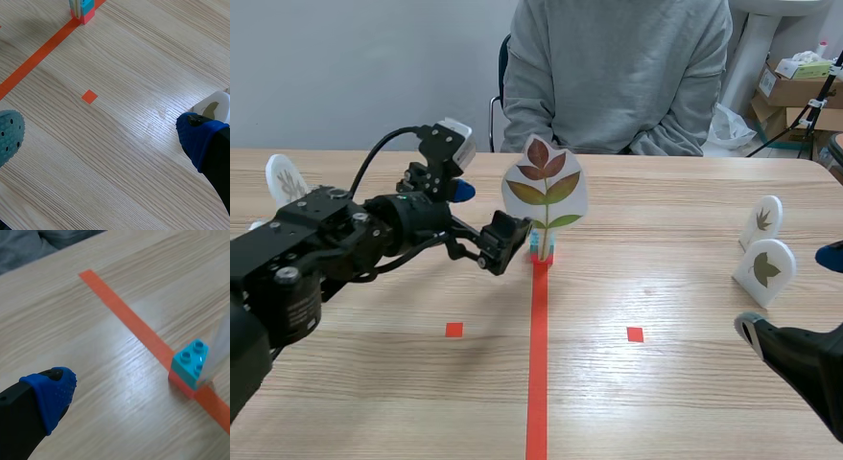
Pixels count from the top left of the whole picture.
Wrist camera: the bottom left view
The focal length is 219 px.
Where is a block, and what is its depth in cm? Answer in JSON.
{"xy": [190, 363], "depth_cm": 18.6}
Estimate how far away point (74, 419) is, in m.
0.200
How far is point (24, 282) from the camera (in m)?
0.287
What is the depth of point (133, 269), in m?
0.300
